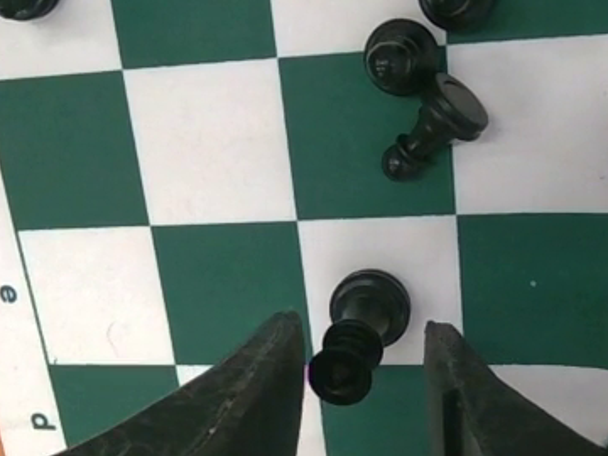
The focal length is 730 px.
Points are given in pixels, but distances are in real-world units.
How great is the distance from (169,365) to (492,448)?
0.416ft

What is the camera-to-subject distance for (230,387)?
0.106 meters

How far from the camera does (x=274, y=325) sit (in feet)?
0.478

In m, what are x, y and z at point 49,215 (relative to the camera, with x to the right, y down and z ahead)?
(-0.062, -0.003, 0.188)

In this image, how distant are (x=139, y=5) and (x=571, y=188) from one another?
0.339ft

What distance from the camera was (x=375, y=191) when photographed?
164 millimetres

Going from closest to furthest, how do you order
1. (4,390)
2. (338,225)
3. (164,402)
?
1. (164,402)
2. (338,225)
3. (4,390)

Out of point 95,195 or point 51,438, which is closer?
point 95,195

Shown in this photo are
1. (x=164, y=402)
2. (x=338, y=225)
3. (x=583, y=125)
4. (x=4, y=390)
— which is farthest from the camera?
(x=4, y=390)

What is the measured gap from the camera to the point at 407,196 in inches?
6.38

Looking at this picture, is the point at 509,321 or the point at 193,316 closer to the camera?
the point at 509,321

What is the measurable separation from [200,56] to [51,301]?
0.251ft

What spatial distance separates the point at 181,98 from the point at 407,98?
0.052 meters

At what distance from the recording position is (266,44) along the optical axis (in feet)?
0.529

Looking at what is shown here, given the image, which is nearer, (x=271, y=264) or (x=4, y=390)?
(x=271, y=264)

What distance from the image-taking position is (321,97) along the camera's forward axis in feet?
0.529

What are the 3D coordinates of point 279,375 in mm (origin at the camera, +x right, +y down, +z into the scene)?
(-4, 24, 120)

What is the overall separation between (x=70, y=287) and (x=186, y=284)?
0.105 feet

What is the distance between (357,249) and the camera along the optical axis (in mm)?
169

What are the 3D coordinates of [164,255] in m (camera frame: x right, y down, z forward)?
(-0.033, 0.007, 0.183)

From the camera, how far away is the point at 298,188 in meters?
0.169

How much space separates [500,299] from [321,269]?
42mm

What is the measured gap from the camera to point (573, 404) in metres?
0.165
